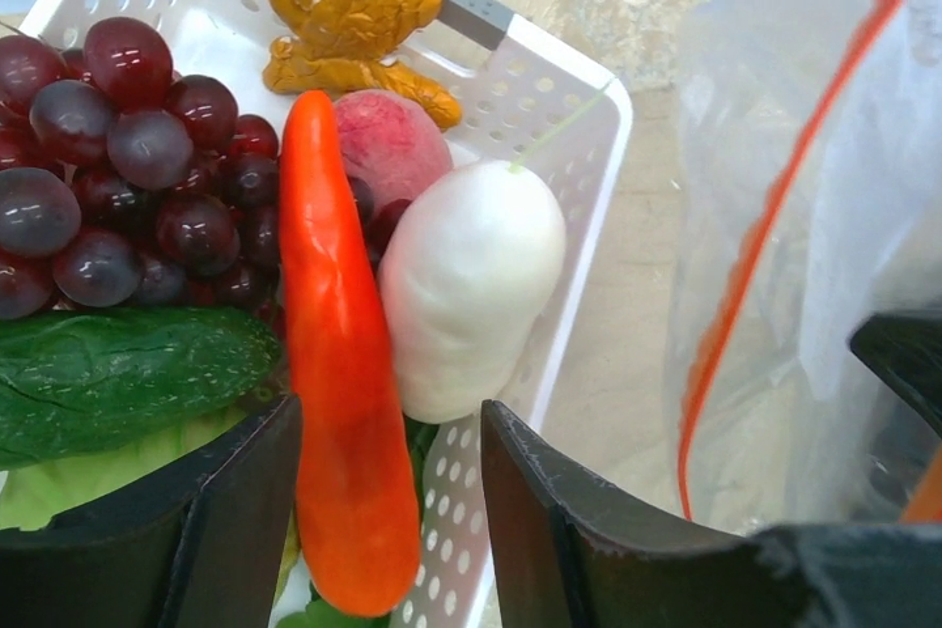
Q: Camera view: the dark red plastic grapes @ x=98, y=152 left or right of the gripper?
A: Left
Q: If we only count the gripper's forward direction, how far is the dark red plastic grapes @ x=98, y=152 from the fingertips?
A: 4.6 centimeters
